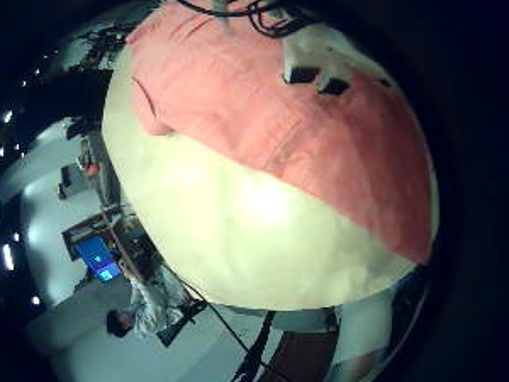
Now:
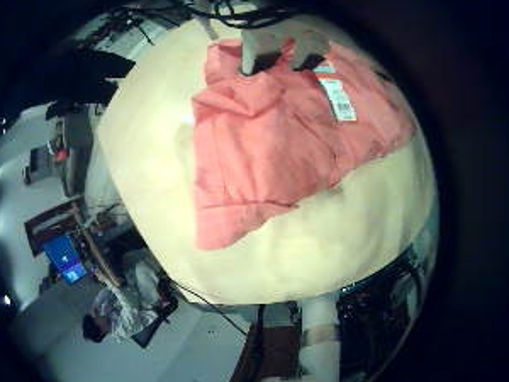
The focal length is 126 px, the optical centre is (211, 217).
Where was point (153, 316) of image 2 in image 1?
[179, 315]
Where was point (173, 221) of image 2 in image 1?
[151, 193]
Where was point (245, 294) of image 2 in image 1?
[247, 293]
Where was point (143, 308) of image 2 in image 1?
[169, 306]
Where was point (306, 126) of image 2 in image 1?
moved
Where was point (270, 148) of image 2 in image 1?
moved
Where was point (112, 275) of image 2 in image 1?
[137, 272]
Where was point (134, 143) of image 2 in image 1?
[118, 128]
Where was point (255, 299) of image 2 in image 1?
[263, 303]
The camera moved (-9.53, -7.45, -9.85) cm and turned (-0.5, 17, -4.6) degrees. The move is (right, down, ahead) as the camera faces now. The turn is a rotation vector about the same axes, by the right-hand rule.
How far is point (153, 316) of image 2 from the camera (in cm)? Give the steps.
Same point in image 1: (179, 315)
Lens distortion: too large to triangulate
Depth ≈ 97.8 cm
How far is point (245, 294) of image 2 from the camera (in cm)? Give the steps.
Same point in image 1: (247, 293)
Lens distortion: too large to triangulate
Depth ≈ 29.5 cm
